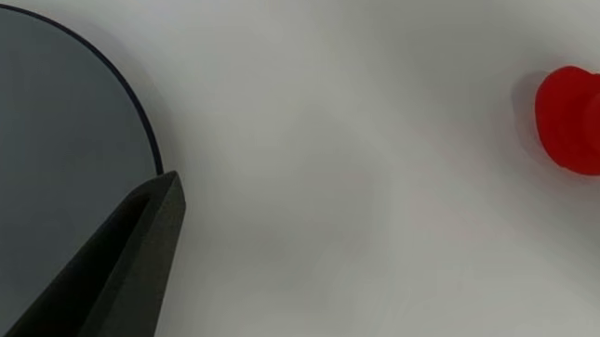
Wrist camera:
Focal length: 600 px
> Is the duck at (591, 121) set back farther from the camera than pixel (86, 138)?
no
> the depth at pixel (260, 334)? In cm, please. Answer in a sentence.
Its depth is about 27 cm.
> is pixel (525, 104) closer than 40 cm to the camera
yes
> In this picture, how far from the camera is pixel (81, 68)? In cm, please. Tell me briefly.
30 cm from the camera.
> Next, the distance between the duck at (591, 121) and pixel (365, 176). In cm, please. Answer in a sentence.
They're about 10 cm apart.
